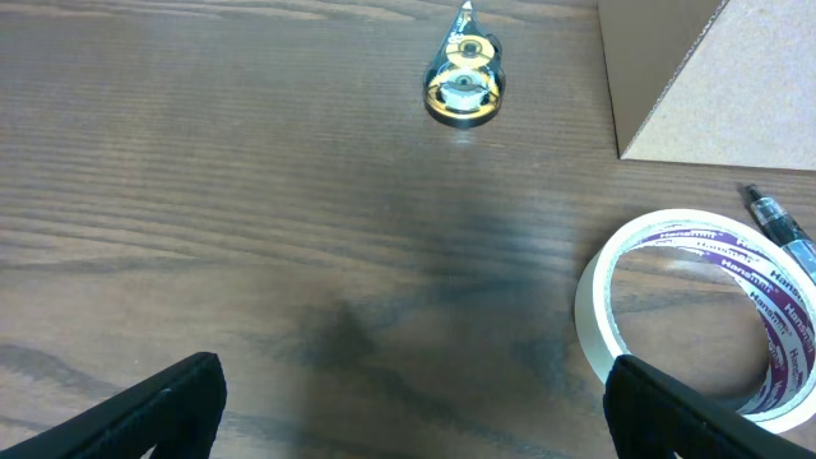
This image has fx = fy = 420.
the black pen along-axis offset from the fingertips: 10.3 cm.
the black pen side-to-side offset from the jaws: Right by 17.5 cm.
